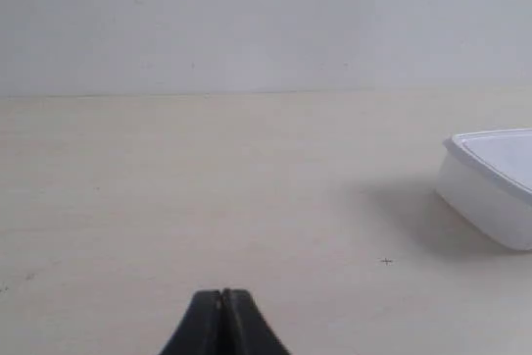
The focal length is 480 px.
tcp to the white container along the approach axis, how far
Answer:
approx. 13.0 inches
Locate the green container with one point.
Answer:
no green container in this image
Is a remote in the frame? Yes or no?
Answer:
no
